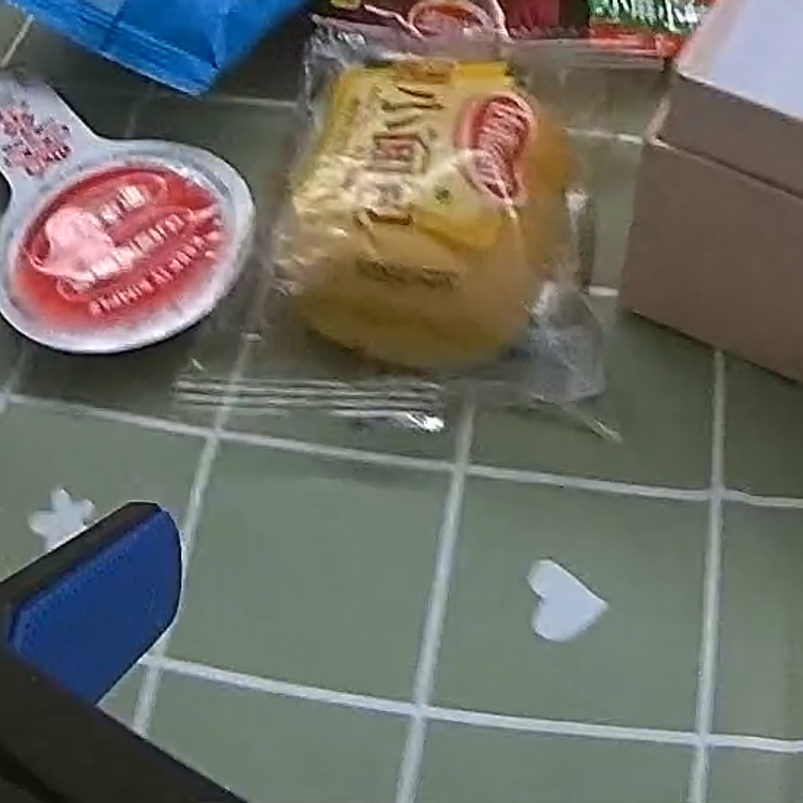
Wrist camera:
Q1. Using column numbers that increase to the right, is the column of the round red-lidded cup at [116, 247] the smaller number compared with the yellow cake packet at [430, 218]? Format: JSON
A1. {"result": "yes"}

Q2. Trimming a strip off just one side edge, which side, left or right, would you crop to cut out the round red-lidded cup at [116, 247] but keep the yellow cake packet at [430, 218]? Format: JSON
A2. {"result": "left"}

